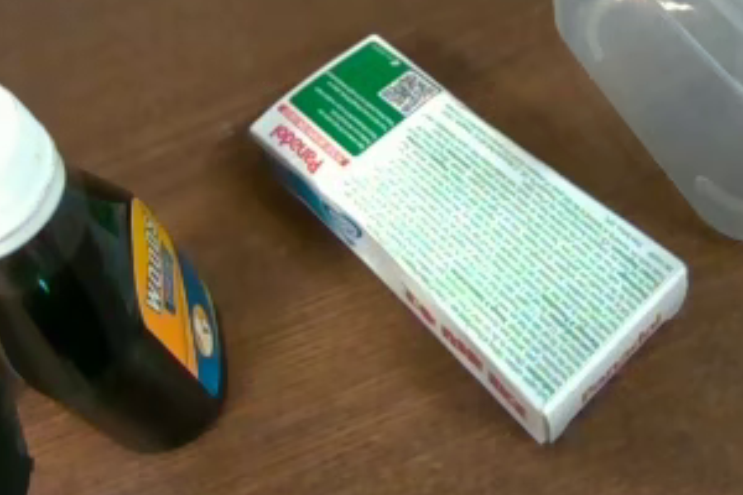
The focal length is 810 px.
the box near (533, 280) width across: 5.2 centimetres.
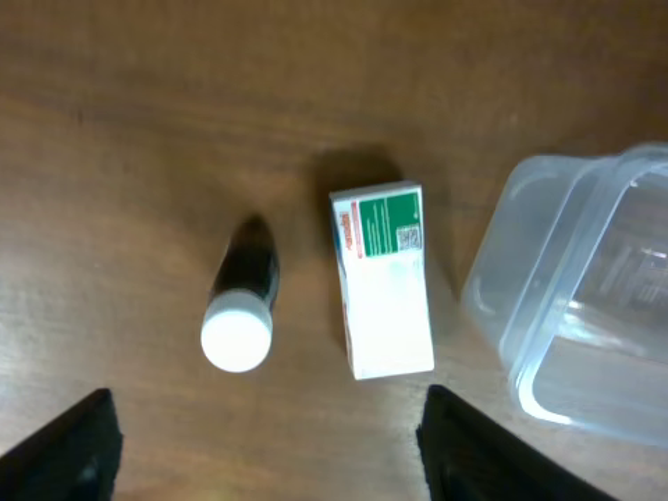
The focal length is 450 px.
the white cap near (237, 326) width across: 2.8 centimetres.
